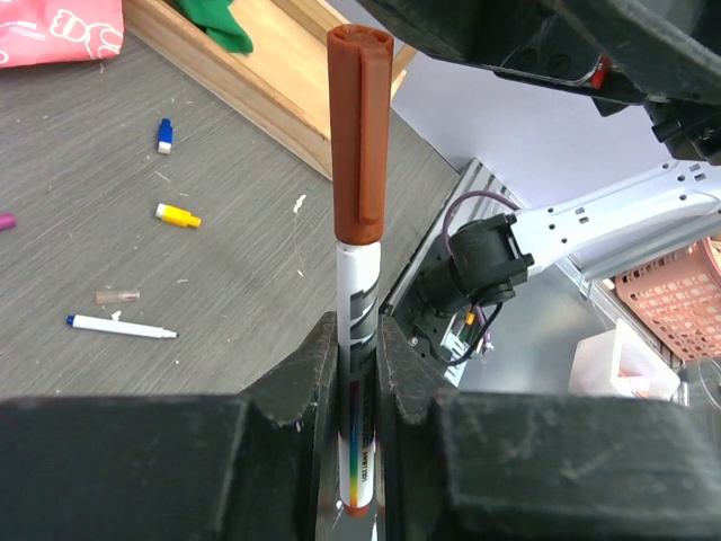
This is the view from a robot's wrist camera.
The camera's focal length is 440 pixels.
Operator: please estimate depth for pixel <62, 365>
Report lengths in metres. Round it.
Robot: 0.34
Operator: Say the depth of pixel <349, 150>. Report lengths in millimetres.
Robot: 84
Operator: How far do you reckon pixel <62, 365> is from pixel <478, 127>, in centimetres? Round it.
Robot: 65
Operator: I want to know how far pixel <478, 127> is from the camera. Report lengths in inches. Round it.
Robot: 29
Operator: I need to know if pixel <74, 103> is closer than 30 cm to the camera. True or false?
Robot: False.
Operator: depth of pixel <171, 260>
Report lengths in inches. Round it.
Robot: 16
